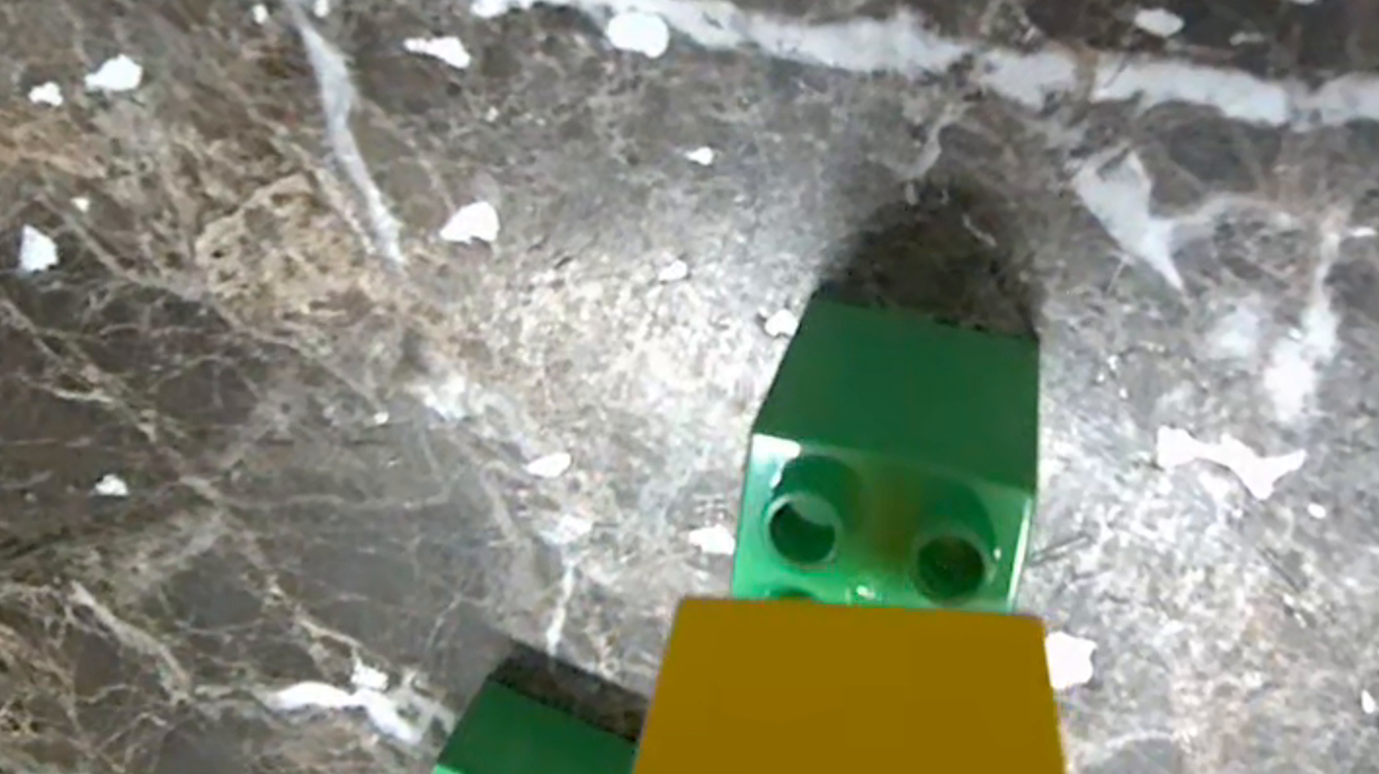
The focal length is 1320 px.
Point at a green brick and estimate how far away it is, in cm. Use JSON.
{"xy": [888, 492], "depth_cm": 14.4}
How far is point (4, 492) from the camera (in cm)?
20.9
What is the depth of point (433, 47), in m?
0.18
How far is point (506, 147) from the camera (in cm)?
17.9
